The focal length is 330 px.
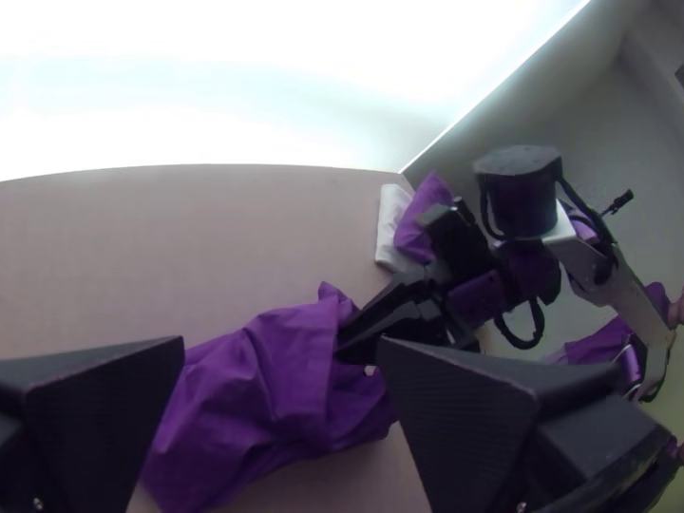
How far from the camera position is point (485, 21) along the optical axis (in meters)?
0.600

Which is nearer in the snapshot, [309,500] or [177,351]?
[177,351]

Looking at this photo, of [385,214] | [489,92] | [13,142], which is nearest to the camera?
[13,142]

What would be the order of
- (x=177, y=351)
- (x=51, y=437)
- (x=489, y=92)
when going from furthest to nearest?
(x=489, y=92) → (x=177, y=351) → (x=51, y=437)

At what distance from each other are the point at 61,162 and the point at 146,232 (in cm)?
25.9

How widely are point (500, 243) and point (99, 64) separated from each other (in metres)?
0.502

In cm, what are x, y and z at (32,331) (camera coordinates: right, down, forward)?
(-27.3, 6.8, 19.0)

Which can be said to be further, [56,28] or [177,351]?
[56,28]

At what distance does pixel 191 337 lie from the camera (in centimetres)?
30.1

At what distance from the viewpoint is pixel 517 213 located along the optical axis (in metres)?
0.234

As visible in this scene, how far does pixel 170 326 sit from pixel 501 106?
3.761 feet

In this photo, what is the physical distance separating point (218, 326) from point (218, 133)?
38.7cm

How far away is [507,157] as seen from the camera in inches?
9.49

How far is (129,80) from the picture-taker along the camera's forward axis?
339mm

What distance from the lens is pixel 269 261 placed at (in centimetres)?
41.9

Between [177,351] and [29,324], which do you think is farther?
[29,324]

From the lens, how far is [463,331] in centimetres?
22.9

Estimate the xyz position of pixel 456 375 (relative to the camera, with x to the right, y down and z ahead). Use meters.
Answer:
(0.027, 0.027, 0.069)

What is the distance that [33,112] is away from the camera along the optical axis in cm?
26.2

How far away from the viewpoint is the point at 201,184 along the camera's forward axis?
410mm

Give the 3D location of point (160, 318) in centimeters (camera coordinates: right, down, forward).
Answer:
(-18.0, 6.3, 28.7)

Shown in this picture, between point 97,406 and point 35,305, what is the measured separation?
0.277m

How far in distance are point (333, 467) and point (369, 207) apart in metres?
0.476
